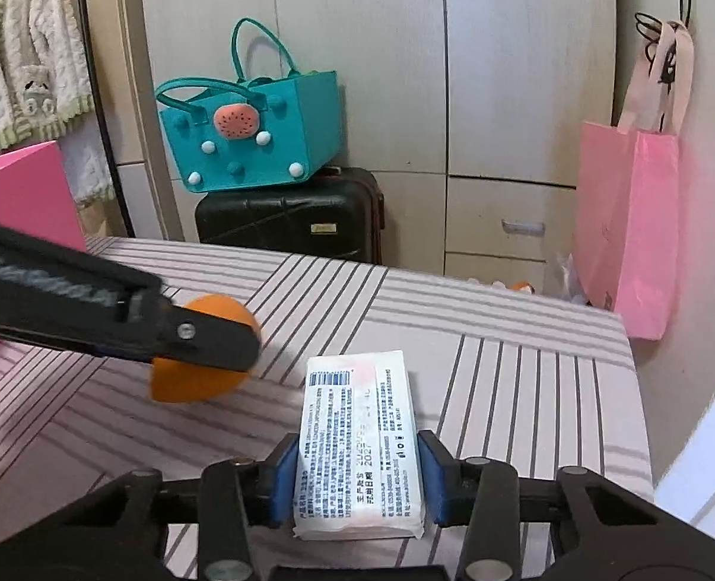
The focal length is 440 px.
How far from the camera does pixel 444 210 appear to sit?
969 millimetres

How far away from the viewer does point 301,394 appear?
17.5 centimetres

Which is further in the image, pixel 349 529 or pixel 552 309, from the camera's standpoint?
pixel 552 309

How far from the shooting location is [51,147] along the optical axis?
264 millimetres

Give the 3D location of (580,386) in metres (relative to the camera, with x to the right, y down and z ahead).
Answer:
(0.095, 0.039, 0.169)

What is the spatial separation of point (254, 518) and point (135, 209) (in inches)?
55.98

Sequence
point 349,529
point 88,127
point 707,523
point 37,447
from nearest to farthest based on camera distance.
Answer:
1. point 349,529
2. point 37,447
3. point 707,523
4. point 88,127

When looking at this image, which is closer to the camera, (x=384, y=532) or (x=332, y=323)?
(x=384, y=532)

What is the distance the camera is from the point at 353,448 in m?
0.128

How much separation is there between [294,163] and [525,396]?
0.707m

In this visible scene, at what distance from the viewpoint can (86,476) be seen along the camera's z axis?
0.451ft

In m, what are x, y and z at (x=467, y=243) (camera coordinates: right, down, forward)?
(0.253, -0.111, 0.997)

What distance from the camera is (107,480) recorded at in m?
0.137

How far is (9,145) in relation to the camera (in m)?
0.837

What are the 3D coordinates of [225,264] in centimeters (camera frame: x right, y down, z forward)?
(-8.6, -1.8, 28.2)

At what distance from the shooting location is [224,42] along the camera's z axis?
34.07 inches

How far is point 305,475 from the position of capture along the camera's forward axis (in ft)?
0.393

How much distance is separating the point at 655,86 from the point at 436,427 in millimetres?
600

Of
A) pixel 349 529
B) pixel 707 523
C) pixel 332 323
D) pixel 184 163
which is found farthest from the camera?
pixel 184 163

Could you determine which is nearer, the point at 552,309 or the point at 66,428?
the point at 66,428

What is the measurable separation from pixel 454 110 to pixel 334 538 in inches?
35.15

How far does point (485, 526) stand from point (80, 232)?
36.2 cm

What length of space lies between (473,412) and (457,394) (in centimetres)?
1.1
